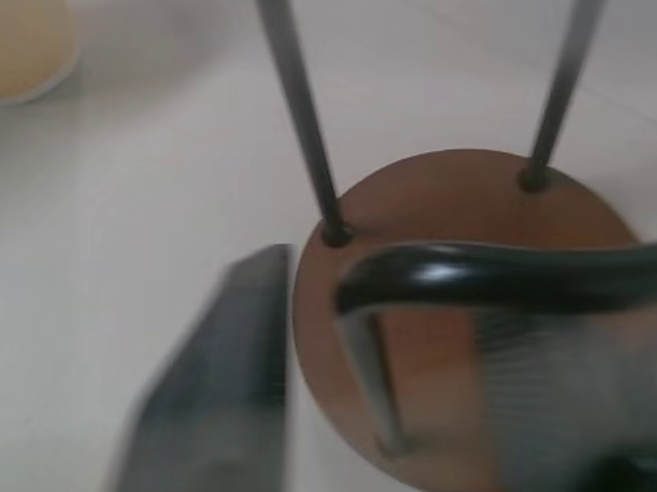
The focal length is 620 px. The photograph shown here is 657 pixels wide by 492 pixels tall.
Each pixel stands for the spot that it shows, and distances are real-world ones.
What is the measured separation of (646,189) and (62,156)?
0.211 metres

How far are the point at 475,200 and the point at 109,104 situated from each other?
0.149 meters

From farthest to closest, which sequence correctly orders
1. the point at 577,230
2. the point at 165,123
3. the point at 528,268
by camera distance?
1. the point at 165,123
2. the point at 577,230
3. the point at 528,268

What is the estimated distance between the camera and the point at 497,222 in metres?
0.197

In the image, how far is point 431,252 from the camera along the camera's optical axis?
0.063 m

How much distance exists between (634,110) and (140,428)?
0.686ft

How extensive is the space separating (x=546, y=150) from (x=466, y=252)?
157mm

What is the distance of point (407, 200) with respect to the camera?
0.204 metres

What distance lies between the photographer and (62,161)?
0.775 ft

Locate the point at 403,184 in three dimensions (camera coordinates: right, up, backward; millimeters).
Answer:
(25, 21, -207)

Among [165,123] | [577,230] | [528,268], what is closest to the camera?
[528,268]

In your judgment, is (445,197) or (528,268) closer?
(528,268)

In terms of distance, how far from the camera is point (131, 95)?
246mm

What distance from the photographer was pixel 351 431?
0.170 meters

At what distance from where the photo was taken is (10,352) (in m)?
0.204

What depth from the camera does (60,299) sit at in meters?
0.210

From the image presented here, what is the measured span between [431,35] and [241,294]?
0.195m

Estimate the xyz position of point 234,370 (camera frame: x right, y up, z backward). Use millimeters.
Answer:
(-10, -13, -66)

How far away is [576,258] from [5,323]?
19.8 centimetres

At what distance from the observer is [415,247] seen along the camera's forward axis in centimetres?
6.5

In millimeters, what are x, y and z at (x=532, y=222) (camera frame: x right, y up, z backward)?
(64, 8, -196)

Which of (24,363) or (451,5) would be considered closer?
(24,363)
